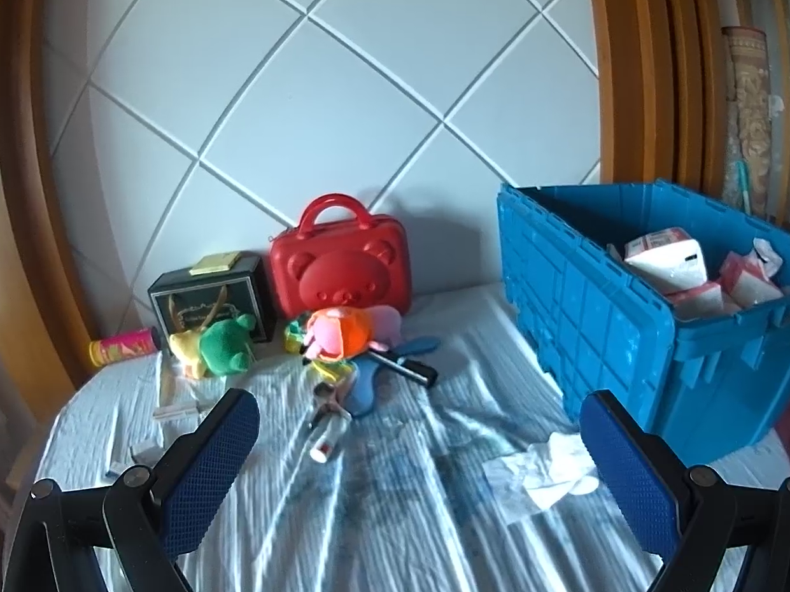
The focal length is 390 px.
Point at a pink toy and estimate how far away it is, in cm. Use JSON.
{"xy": [341, 332], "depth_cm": 65.9}
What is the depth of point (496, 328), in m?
0.83
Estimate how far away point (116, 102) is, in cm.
66.5
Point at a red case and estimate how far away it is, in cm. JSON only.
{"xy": [356, 260], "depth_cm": 78.6}
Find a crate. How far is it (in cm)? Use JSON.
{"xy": [702, 384], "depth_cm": 30.5}
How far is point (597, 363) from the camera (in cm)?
37.7
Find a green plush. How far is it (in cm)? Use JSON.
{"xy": [225, 344], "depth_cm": 70.3}
